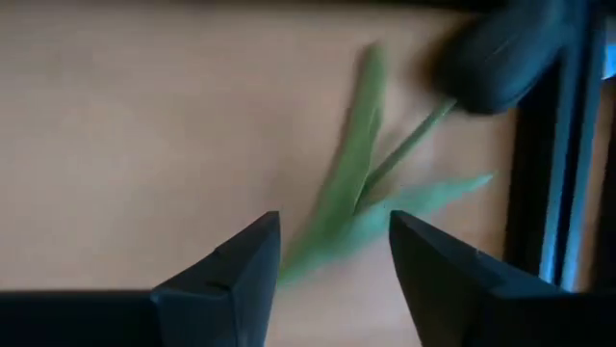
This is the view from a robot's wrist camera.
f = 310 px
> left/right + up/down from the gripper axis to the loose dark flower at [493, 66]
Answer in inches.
The gripper should go 2.4 in to the right and 2.0 in up.
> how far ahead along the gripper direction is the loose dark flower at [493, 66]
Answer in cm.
About 3.0 cm, forward only.
